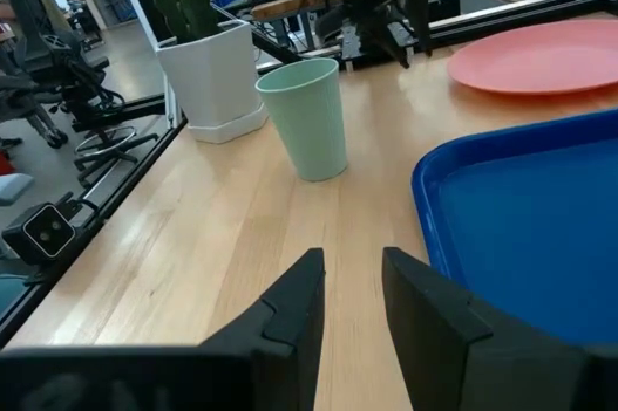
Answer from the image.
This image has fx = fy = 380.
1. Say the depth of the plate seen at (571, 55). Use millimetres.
I'd say 494 millimetres.
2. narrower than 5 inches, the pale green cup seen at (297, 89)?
yes
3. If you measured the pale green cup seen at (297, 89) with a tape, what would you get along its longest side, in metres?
It's about 0.121 metres long.
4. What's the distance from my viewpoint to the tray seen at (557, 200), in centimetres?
28.7 centimetres.
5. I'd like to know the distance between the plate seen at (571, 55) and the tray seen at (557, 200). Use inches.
I'd say 12.5 inches.
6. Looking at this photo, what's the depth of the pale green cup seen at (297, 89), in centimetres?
Around 32.9 centimetres.
